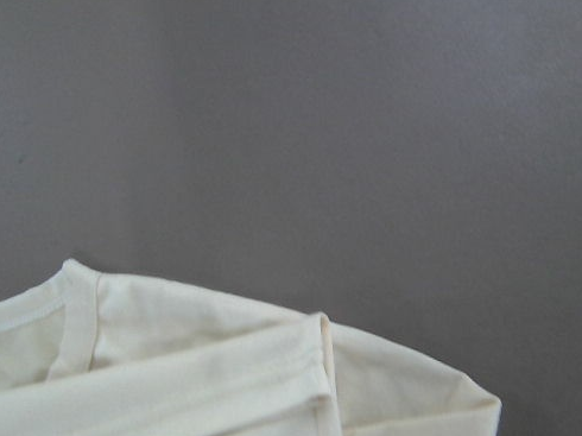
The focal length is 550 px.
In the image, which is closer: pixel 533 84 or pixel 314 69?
pixel 533 84

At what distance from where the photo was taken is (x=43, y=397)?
273 millimetres

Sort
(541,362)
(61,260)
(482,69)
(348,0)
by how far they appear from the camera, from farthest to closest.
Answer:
(61,260) > (348,0) > (482,69) > (541,362)

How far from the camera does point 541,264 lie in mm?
217

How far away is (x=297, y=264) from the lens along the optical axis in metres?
0.248

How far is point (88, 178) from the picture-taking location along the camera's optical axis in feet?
0.949

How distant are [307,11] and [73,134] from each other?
0.137m

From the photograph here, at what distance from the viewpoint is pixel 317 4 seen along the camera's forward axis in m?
0.264

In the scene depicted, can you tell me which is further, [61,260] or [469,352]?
[61,260]

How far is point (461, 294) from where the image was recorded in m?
0.225

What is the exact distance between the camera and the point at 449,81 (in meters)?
0.240

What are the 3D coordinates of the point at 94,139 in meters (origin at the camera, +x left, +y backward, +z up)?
(0.101, -0.292, 0.040)

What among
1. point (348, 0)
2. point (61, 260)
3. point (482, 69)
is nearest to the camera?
point (482, 69)

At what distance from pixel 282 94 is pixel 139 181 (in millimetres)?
84

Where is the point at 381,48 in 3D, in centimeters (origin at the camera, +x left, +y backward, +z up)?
(-4.1, -25.1, 7.7)

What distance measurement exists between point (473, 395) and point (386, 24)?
16.6 centimetres

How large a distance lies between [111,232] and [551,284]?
0.677 ft

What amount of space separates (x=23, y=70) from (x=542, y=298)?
0.289 m

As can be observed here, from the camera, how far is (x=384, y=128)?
0.804 feet

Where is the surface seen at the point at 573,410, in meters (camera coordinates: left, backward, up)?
(-0.110, -0.206, -0.075)

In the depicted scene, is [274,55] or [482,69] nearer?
[482,69]

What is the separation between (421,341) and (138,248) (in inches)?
5.63

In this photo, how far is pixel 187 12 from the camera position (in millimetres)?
286
